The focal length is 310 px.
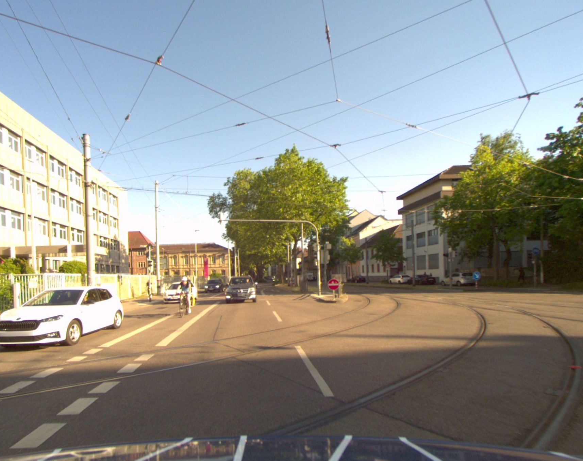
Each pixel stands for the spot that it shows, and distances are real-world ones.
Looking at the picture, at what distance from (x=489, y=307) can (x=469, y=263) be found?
36.6 meters

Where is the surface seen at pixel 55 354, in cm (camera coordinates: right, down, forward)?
(-545, 279, 604)

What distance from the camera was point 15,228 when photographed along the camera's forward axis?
105 feet

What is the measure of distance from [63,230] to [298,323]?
150 ft

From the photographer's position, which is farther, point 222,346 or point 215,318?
point 215,318

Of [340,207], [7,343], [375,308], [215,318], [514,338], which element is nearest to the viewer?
[7,343]

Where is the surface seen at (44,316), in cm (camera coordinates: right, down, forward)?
(-574, 192, 615)

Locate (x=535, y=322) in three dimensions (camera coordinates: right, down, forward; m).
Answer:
(7.95, 3.13, 11.33)

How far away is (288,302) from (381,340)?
36.6 ft

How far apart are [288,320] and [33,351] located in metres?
7.97

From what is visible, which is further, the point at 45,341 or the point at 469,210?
the point at 469,210

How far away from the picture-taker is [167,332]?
29.2 feet

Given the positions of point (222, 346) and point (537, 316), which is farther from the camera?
point (537, 316)

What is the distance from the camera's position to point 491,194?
108 feet

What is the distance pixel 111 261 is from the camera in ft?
183

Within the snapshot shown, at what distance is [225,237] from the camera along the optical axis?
57432 millimetres

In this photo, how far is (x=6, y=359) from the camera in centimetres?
561

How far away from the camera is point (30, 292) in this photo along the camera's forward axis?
12599 mm

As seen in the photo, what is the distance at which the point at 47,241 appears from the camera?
1461 inches

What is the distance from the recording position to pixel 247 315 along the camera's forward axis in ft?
41.1

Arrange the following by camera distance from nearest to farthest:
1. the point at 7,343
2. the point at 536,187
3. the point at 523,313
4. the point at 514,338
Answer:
1. the point at 7,343
2. the point at 514,338
3. the point at 523,313
4. the point at 536,187

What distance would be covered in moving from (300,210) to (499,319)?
859 inches

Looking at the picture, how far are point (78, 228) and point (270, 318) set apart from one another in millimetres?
46779
